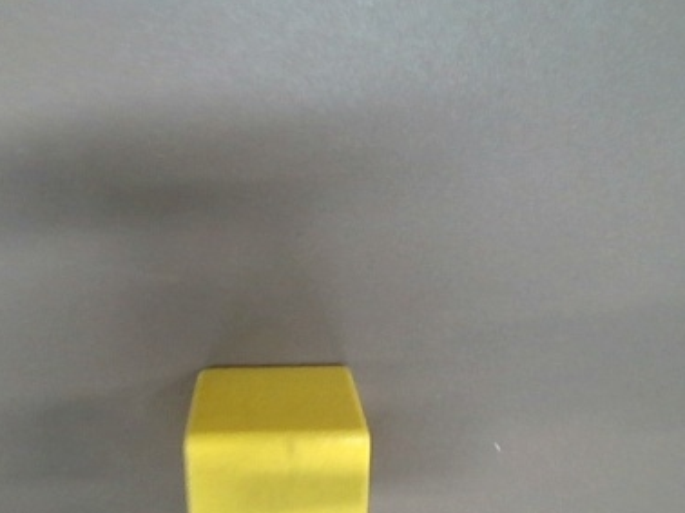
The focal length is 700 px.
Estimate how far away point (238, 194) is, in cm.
21.7
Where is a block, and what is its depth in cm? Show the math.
Position in the image: (276, 474)
Endpoints: (186, 478), (370, 474)
Apparent size = √((370 − 186)² + (478 − 474)²) = 184 px
Actual size ≈ 5.0 cm
Depth = focal length × actual size / apparent size = 700 × 5.0 / 184 = 19.0 cm
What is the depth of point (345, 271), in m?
0.224
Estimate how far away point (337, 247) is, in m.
0.222
